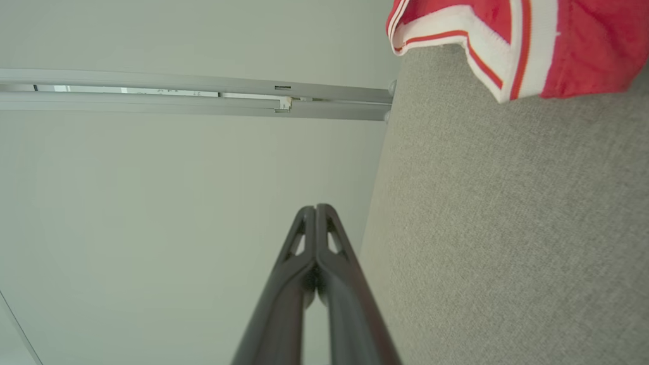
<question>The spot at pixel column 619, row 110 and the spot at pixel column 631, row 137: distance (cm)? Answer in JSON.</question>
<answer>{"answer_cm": 1.4}</answer>
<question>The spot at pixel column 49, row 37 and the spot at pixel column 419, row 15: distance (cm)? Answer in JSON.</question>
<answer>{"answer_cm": 60.0}</answer>
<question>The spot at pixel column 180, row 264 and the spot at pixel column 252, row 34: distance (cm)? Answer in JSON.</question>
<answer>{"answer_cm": 50.7}</answer>
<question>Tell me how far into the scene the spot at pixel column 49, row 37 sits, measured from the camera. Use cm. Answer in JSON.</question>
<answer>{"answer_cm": 47.9}</answer>
